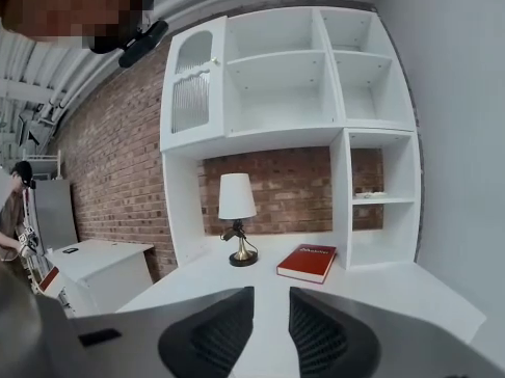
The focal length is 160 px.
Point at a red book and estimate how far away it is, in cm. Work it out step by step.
Position in the image: (308, 262)
Edges: (287, 257), (331, 266)
Size in the image = sqrt((331 - 287)^2 + (266 - 257)^2) = 45 px
True size ≈ 17.3 cm
Depth = focal length * true size / size in the image = 160 * 17.3 / 45 = 61.5 cm
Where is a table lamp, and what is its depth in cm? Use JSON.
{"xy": [237, 210], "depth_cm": 58.8}
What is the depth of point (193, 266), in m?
0.649
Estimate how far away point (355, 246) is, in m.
0.716
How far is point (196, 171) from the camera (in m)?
0.809
